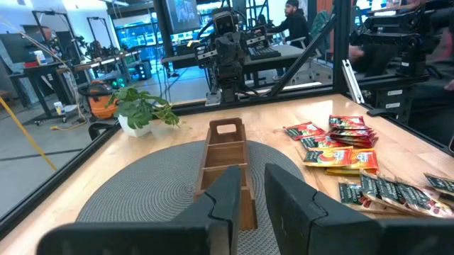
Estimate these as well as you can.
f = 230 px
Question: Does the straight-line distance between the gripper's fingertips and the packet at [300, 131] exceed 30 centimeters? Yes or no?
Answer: Yes.

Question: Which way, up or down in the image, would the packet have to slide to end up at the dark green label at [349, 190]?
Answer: down

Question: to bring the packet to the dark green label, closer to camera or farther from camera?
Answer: closer

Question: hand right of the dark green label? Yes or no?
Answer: No.

